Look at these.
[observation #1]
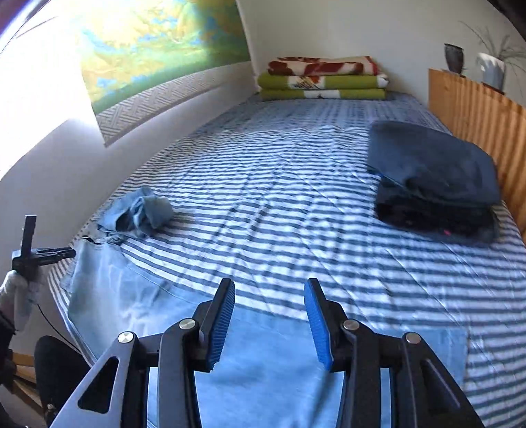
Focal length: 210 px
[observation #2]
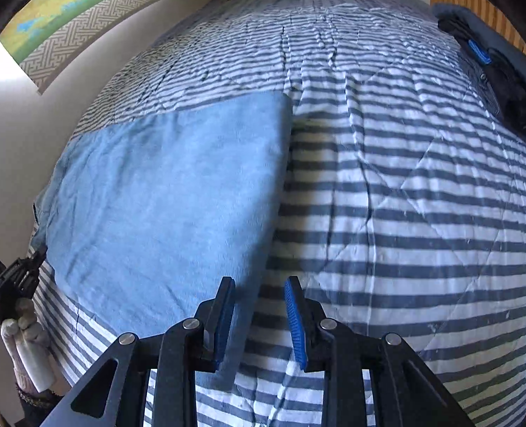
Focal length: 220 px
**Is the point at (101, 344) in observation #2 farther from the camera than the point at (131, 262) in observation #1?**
no

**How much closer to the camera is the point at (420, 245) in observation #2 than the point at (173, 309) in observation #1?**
6.3 in

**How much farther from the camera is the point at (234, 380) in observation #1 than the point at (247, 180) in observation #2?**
1.1 in

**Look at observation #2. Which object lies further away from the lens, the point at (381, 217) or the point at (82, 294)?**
the point at (82, 294)

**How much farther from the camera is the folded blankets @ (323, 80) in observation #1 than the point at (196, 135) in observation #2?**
34.2 in

